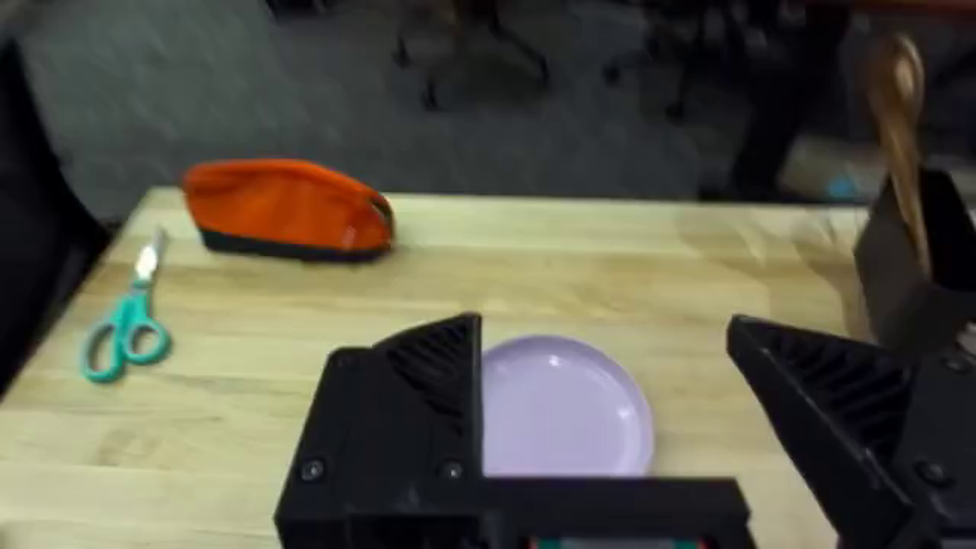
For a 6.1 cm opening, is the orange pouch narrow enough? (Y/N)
N
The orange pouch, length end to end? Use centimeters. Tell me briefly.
Roughly 23.3 cm.
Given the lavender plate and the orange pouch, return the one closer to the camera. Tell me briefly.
The lavender plate is closer.
